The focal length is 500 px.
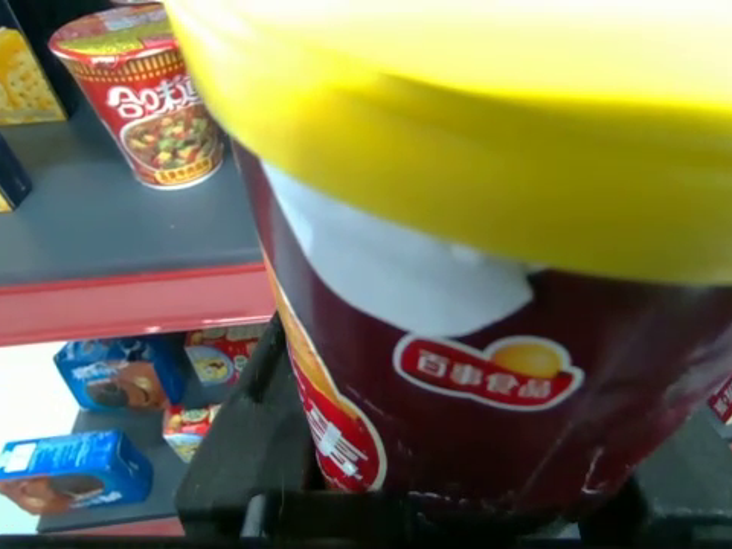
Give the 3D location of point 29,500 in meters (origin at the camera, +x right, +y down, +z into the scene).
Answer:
(-0.395, 0.267, 0.625)

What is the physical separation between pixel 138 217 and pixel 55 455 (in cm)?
40.4

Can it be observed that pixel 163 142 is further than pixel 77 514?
No

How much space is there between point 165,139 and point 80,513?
0.514m

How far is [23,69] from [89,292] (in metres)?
0.231

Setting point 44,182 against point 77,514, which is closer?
point 44,182

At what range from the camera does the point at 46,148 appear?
43.5 cm

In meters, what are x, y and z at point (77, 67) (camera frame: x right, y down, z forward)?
(-0.169, -0.122, 0.314)

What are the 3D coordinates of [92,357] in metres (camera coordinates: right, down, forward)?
(-0.328, 0.101, 0.637)

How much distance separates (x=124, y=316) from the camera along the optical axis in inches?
13.28

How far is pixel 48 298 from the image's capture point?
1.086 feet

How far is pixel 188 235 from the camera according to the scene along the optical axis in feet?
1.149

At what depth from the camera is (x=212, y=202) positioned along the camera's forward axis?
1.227ft

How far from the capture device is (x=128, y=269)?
33.3cm

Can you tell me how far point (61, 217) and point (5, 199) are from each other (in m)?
0.040

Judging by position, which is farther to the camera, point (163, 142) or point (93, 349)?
point (93, 349)

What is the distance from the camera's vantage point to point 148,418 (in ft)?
2.252

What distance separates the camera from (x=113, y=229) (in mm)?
357

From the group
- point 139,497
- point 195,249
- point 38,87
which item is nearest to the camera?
point 195,249

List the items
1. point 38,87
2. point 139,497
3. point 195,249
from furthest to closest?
point 139,497
point 38,87
point 195,249

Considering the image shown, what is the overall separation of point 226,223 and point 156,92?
91 millimetres

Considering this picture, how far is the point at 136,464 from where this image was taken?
24.58 inches

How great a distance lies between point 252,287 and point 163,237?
0.072 m
